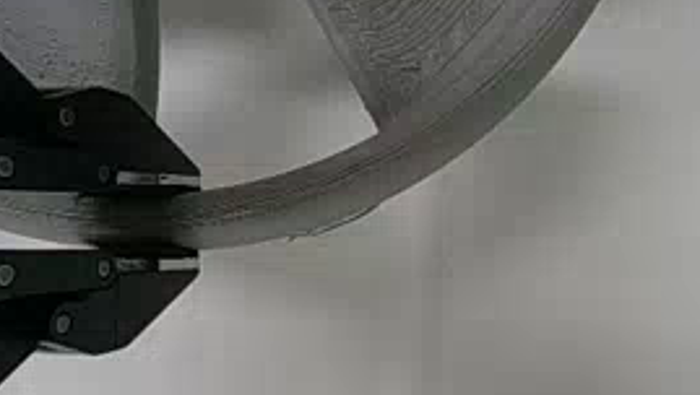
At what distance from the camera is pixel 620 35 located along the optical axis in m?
0.307

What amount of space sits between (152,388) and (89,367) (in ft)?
0.103

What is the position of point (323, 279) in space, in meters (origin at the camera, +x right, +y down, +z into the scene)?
(-0.012, 0.042, 0.290)

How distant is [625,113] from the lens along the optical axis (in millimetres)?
300

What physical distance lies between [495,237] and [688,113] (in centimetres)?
13.5

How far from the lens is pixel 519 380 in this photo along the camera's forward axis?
282 mm

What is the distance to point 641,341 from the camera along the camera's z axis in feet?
0.929

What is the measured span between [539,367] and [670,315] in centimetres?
7.9

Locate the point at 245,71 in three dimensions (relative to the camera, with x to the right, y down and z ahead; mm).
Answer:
(-53, -65, 304)

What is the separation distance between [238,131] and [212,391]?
13.1 cm

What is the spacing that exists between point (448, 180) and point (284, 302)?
4.17 inches

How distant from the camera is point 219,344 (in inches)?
11.31

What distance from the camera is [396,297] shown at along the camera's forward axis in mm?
289

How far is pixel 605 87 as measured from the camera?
302mm

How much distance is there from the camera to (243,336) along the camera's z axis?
11.32 inches

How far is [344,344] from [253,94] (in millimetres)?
137

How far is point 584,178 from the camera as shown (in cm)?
29.6

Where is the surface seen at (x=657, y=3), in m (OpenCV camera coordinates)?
(0.178, -0.113, 0.309)
